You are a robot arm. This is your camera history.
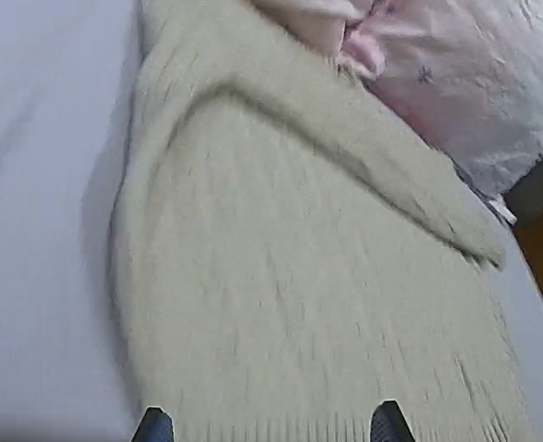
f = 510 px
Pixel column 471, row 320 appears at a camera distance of 38.6cm.
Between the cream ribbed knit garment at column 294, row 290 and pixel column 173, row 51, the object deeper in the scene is pixel column 173, row 51.
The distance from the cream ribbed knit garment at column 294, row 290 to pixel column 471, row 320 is 22.1cm.
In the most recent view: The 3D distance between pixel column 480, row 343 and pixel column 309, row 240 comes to 19.9cm.
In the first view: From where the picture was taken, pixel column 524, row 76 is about 58.2cm away.
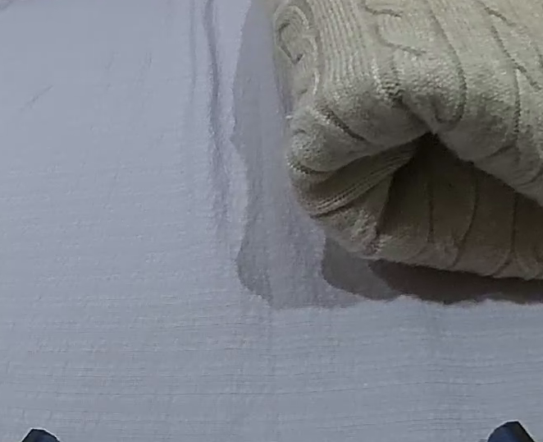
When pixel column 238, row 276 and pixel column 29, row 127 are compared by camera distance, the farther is pixel column 29, row 127.
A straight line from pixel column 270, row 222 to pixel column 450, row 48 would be 6.8cm long.
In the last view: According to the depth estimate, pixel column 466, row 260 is 11.3cm from the camera.
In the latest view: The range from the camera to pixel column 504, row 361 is 10.9cm.
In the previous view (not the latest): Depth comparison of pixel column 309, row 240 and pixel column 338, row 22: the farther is pixel column 338, row 22.
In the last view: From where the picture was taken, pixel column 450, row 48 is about 9.1cm away.
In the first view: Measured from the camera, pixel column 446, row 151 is 65.6cm away.
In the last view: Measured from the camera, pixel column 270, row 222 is 13.8cm away.
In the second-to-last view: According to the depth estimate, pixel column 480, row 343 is 37.1cm from the camera.
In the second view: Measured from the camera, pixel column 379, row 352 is 11.2cm away.
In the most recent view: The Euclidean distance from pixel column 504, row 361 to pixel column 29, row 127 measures 17.4cm.
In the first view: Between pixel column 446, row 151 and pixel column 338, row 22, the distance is 26.3cm.
